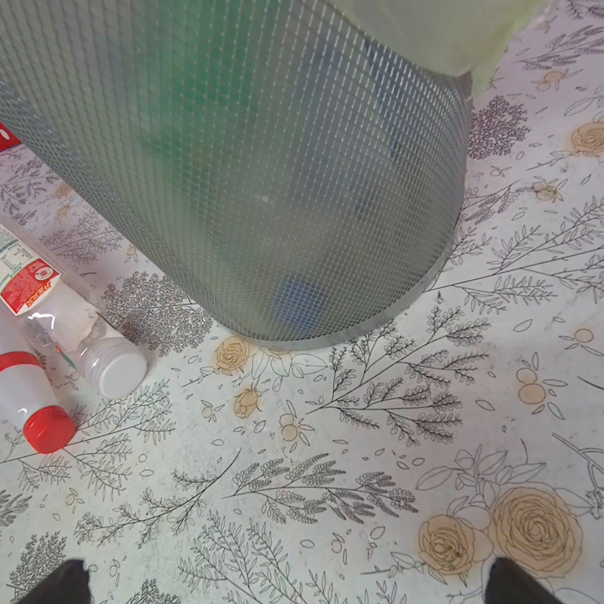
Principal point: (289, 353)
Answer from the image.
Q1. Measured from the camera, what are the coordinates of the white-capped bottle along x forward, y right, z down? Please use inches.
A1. (12.2, -7.4, -1.6)

